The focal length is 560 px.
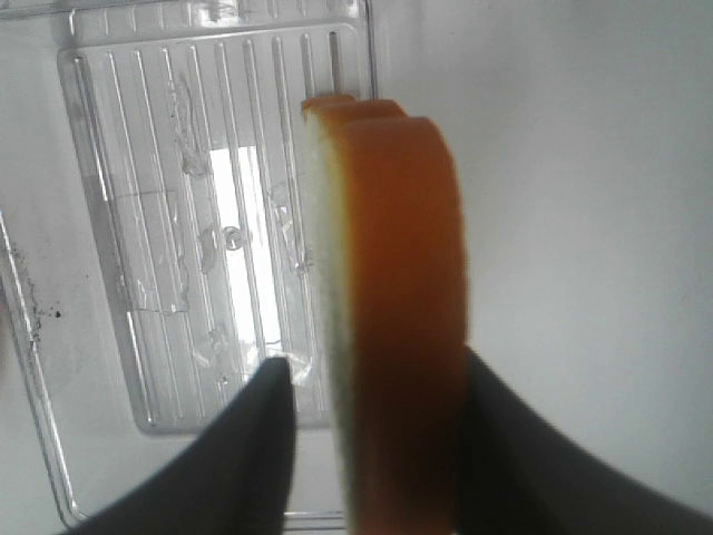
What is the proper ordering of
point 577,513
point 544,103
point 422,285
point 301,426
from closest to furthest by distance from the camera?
1. point 577,513
2. point 422,285
3. point 544,103
4. point 301,426

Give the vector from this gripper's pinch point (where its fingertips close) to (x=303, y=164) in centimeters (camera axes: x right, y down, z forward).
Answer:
(-2.1, -6.5, 10.4)

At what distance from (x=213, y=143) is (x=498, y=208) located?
0.118 m

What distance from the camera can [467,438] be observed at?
9.6 centimetres

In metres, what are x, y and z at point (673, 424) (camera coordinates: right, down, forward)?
(0.138, 0.077, 0.245)

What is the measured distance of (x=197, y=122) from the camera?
223 mm

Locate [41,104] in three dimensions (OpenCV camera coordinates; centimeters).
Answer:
(-12.6, -5.7, 22.5)

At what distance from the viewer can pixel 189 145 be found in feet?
0.740

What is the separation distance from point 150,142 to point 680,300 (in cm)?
22.5

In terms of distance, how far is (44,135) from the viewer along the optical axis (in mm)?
229

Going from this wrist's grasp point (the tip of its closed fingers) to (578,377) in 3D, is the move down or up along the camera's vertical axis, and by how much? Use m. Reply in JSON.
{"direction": "down", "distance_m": 0.025}

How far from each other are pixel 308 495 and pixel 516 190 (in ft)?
0.563

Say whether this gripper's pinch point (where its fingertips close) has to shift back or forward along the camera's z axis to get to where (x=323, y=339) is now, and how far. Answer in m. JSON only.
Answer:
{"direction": "forward", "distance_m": 0.124}

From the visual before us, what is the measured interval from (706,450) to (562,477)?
0.742 feet

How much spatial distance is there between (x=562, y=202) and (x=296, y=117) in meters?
0.111

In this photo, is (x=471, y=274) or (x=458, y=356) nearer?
(x=458, y=356)

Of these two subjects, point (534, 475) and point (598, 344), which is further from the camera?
point (598, 344)

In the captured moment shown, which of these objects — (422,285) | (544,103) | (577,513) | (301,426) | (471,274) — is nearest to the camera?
(577,513)

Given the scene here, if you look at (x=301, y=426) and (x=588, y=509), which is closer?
(x=588, y=509)

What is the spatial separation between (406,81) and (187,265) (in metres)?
0.119

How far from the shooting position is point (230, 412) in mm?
92

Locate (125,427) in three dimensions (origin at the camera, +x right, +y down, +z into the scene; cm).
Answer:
(-10.9, 8.5, 26.4)

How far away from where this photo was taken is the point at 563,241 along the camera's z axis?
227 millimetres

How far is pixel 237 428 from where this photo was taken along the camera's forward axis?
87 millimetres

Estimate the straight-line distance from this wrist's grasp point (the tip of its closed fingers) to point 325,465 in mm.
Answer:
159

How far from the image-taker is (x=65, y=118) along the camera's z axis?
0.225 metres

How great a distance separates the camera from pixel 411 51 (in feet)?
0.693
